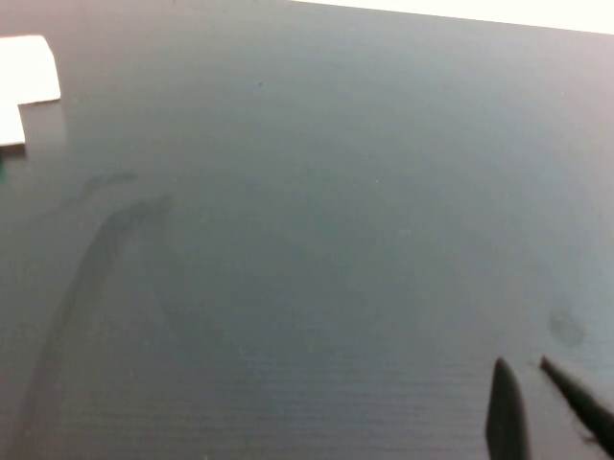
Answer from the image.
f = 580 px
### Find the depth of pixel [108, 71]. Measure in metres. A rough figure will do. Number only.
0.35

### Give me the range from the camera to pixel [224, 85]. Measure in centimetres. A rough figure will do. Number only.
35

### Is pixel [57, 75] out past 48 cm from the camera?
no

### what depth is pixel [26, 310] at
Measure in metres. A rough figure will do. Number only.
0.21

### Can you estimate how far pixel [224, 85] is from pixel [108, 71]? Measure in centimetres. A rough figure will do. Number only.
7

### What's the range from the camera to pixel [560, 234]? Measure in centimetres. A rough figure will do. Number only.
28

